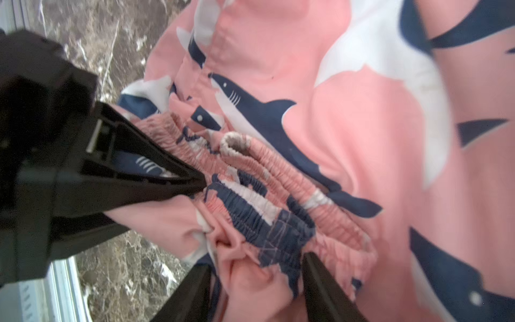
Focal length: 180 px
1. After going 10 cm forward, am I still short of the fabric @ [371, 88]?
no
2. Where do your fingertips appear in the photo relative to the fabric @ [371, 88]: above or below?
below
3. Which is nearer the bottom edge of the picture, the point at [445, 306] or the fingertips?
the point at [445, 306]
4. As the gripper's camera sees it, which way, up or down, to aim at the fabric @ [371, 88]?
up
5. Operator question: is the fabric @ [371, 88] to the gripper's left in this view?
no
